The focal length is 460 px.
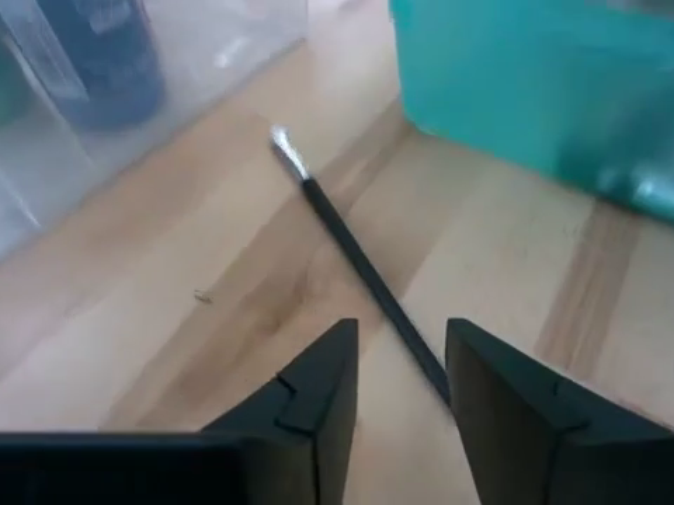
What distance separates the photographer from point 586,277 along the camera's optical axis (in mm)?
151

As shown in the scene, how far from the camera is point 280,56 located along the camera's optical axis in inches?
9.52

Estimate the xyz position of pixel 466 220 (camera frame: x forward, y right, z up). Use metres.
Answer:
(0.169, 0.049, 0.012)

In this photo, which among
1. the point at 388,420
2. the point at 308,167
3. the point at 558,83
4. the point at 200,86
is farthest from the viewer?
the point at 200,86

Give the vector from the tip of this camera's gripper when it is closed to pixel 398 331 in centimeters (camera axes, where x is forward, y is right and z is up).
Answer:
(3.4, 0.3, -0.5)

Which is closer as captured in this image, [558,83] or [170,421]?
[170,421]

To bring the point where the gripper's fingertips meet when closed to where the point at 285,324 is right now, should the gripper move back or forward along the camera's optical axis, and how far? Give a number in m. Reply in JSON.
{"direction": "forward", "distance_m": 0.037}

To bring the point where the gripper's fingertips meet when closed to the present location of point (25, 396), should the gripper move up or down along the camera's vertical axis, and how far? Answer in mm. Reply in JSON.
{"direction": "down", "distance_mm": 22}

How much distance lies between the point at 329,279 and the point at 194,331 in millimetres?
46

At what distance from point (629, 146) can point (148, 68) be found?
0.640 feet

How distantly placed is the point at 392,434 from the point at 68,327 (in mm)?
108

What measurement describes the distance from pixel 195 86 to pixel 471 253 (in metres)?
0.145

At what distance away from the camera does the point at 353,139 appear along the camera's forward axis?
0.200 meters

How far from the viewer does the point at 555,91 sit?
0.161m

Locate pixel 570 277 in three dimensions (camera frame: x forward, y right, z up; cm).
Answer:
(15.1, 8.0, -0.8)

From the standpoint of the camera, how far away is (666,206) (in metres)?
0.162

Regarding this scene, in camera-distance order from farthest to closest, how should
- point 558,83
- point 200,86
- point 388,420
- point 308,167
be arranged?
1. point 200,86
2. point 308,167
3. point 558,83
4. point 388,420

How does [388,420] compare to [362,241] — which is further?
[362,241]

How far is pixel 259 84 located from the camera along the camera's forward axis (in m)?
0.228

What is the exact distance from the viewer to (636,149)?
0.515 feet

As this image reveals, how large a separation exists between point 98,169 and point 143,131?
26mm

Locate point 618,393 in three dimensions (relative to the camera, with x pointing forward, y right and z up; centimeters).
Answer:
(12.6, 8.2, -4.1)

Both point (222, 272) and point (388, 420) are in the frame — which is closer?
point (388, 420)

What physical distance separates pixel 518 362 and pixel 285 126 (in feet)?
0.521

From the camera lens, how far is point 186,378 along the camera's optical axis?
5.39 inches

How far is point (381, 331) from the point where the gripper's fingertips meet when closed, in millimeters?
35

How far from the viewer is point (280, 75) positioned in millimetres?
233
